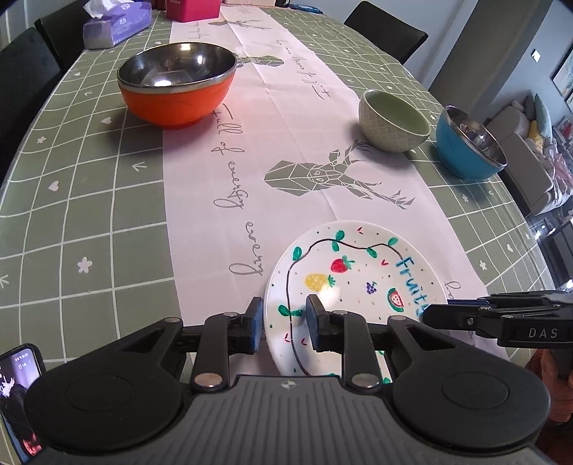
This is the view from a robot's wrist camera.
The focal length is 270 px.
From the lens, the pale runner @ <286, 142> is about 278 millimeters away.
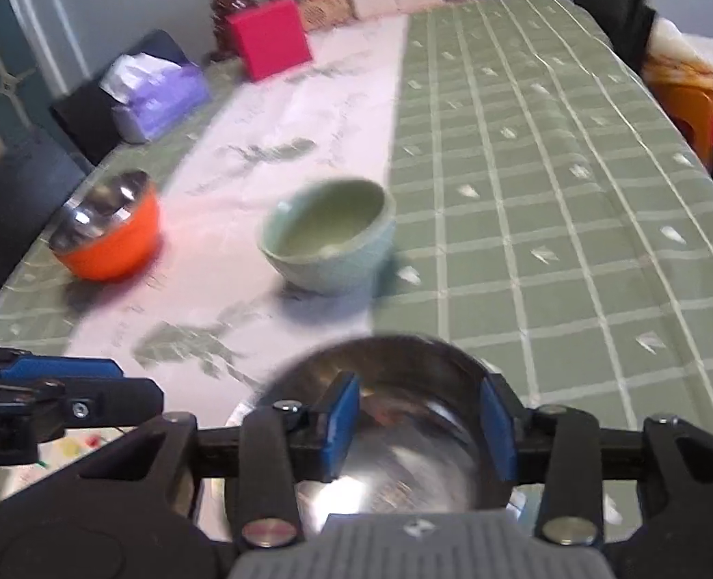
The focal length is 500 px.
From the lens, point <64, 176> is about 732 millimeters away.
